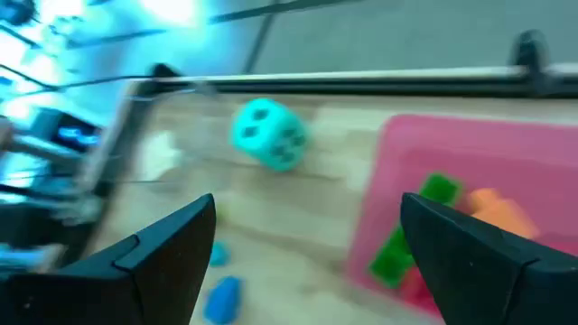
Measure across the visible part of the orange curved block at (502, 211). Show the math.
Physical size ~ 6.7 cm
Endpoints: (469, 197), (535, 225)
Apparent size = sqrt((535 - 469)**2 + (225 - 197)**2) = 72 px
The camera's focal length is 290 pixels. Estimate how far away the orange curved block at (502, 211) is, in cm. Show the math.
Depth = focal length * physical size / apparent size = 290 * 6.7 / 72 = 27.0 cm
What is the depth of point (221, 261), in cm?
43.3
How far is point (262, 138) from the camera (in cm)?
38.5
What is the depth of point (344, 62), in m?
1.54
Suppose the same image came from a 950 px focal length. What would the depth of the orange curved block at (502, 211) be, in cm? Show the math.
Depth = focal length * physical size / apparent size = 950 * 6.7 / 72 = 88.4 cm
